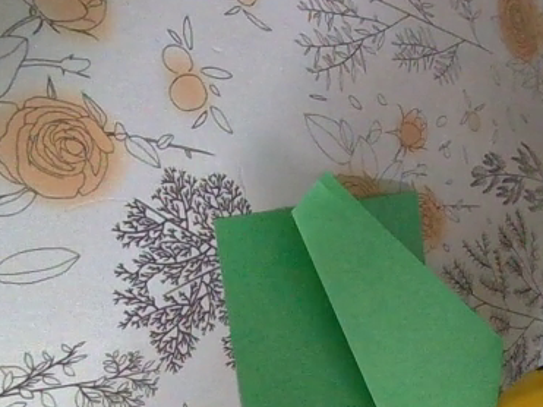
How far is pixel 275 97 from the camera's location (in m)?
0.198

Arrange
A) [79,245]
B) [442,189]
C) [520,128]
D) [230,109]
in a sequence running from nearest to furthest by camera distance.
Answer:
[79,245] → [230,109] → [442,189] → [520,128]

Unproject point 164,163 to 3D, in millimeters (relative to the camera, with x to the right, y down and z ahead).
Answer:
(-31, -12, 172)

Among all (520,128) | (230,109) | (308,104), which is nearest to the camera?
(230,109)

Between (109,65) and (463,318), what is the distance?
0.481ft

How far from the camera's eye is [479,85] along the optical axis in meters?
0.274

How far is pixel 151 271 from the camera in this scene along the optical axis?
16.6 cm

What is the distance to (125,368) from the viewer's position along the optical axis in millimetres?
159

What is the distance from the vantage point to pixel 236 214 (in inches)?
7.27

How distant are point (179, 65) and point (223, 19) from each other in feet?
0.078

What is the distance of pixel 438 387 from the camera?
20.7 cm

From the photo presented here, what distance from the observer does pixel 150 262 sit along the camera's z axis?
0.545 ft

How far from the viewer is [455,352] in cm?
20.6

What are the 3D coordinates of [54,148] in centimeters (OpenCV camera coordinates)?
(-5.5, -1.4, 15.4)

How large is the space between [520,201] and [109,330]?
22.2 cm

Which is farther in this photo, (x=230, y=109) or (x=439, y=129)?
(x=439, y=129)

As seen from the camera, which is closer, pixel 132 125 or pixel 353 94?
pixel 132 125

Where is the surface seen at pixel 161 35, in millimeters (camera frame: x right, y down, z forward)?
(-32, -49, 175)

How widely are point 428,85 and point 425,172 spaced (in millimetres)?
39

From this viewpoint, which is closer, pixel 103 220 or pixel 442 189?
pixel 103 220

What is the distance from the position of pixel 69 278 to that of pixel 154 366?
0.035 meters

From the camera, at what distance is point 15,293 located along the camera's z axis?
14.5cm

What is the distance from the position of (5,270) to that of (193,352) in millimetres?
57
